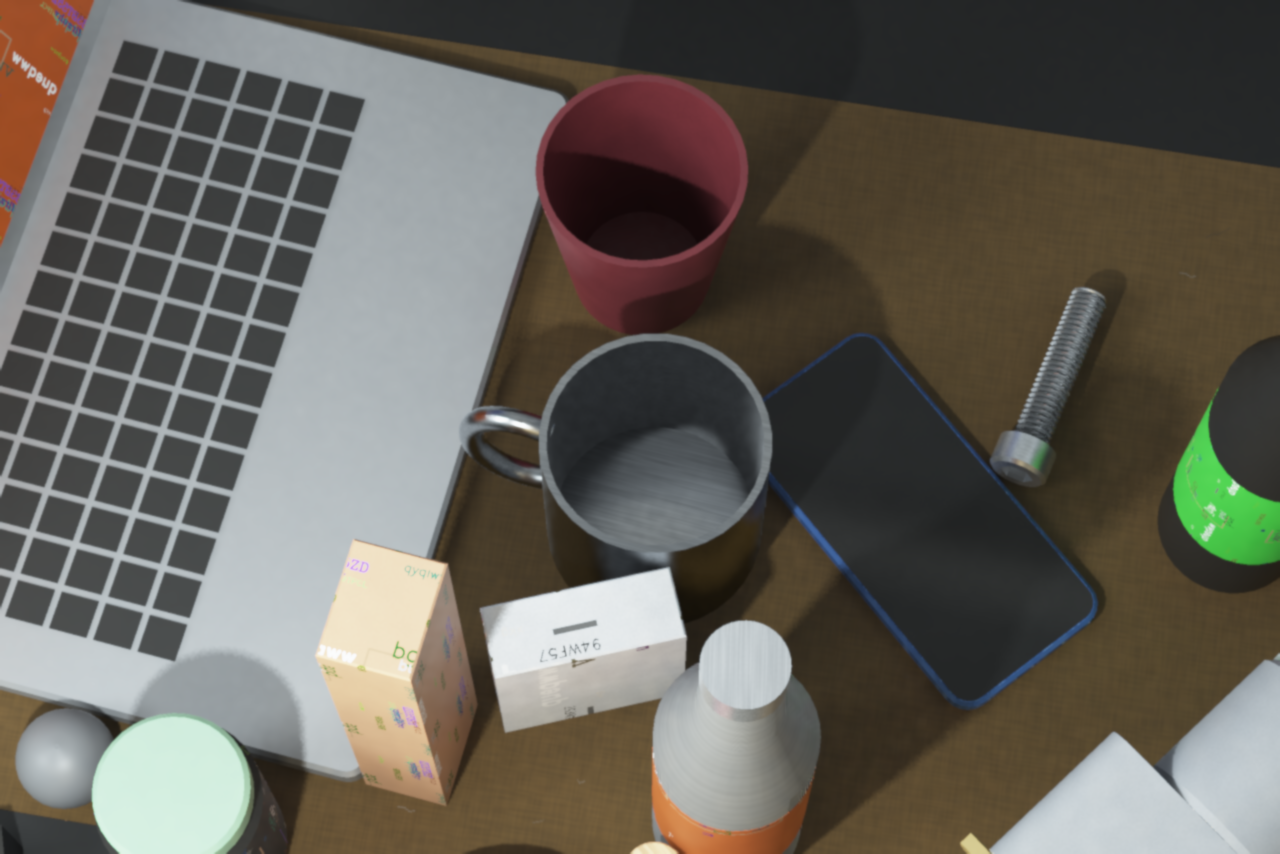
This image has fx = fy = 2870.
**Question:** Give me the depth of the surface at (x=466, y=157). Reply in plain English.
**Answer:** 49.1 inches.

**Question:** Give me the depth of the jar @ (x=184, y=792). Reply in plain English.
**Answer:** 41.6 inches.

**Question:** Give me the depth of the bolt @ (x=1049, y=394). Reply in plain English.
**Answer:** 47.2 inches.

**Question:** Give me the depth of the box @ (x=399, y=670). Reply in plain English.
**Answer:** 38.6 inches.

**Question:** Give me the depth of the surface at (x=1074, y=756). Reply in plain English.
**Answer:** 45.9 inches.

**Question:** Give me the depth of the surface at (x=376, y=362). Reply in plain English.
**Answer:** 47.8 inches.

